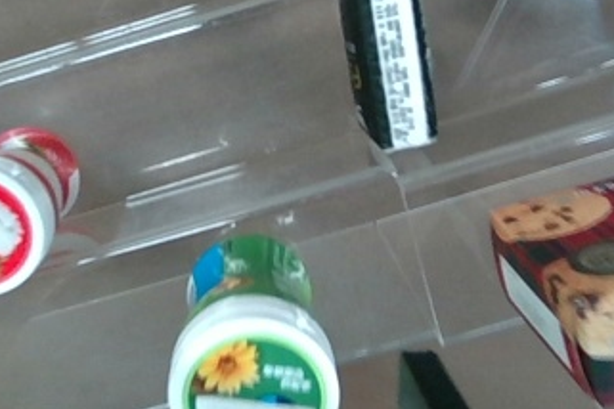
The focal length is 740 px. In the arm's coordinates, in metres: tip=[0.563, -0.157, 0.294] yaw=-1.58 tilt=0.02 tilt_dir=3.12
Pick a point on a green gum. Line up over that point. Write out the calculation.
Green gum: pixel (255, 369)
Going straight down, the gripper lands at: (219, 119)
Offset right in the picture ~ 0.015 m
Offset up in the picture ~ -0.041 m
Picture right, in the arm's axes = (cos(yaw), sin(yaw)) = (cos(-1.58), sin(-1.58)) = (-0.009, -1.000)
Picture up, in the arm's axes = (-sin(yaw), cos(yaw)) = (1.000, -0.009)
Move = offset right * picture right + offset up * picture up = 0.015 * (-0.009, -1.000) + (-0.041) * (1.000, -0.009) = (-0.041, -0.015) m
Goal = tip + move = (0.563, -0.157) + (-0.041, -0.015) = (0.522, -0.172) m
Distance to move = sqrt((-0.041)**2 + (-0.015)**2) = 0.044 m
Already lined up (within 0.02 m)? 0.044 >= 0.02, so no
